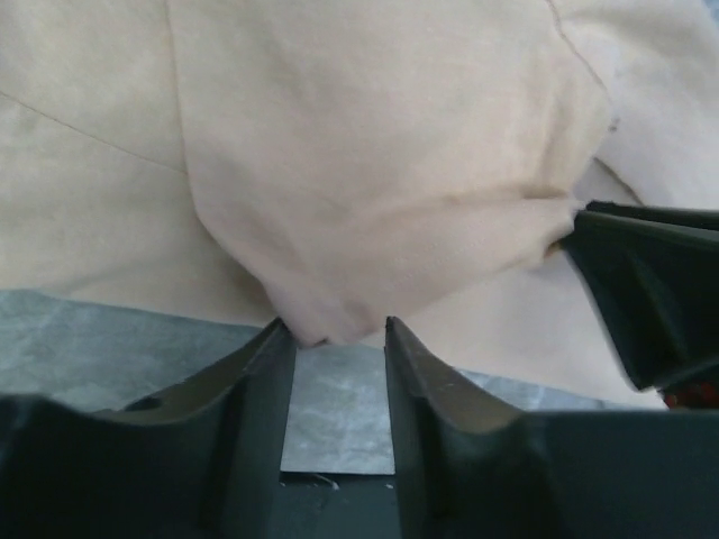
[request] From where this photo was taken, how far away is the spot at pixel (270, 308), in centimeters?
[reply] 18.9 cm.
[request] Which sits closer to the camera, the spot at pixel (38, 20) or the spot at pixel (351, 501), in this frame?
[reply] The spot at pixel (38, 20).
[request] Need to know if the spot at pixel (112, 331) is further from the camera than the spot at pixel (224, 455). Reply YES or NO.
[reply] YES.
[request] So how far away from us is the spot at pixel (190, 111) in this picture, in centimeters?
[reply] 15.1 cm.
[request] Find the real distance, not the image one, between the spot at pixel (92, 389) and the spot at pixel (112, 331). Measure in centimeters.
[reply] 2.5 cm.
